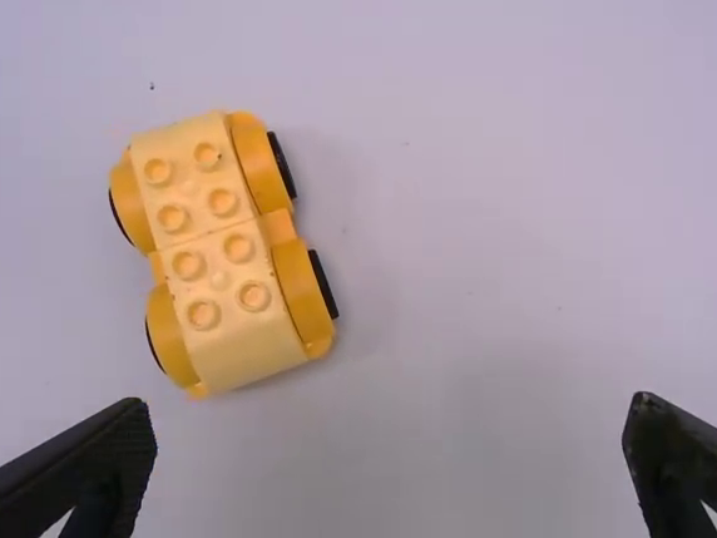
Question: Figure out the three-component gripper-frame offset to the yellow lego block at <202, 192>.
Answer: 5.8 cm left, then 2.0 cm up, then 7.5 cm forward

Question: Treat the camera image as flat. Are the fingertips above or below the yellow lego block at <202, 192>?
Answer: below

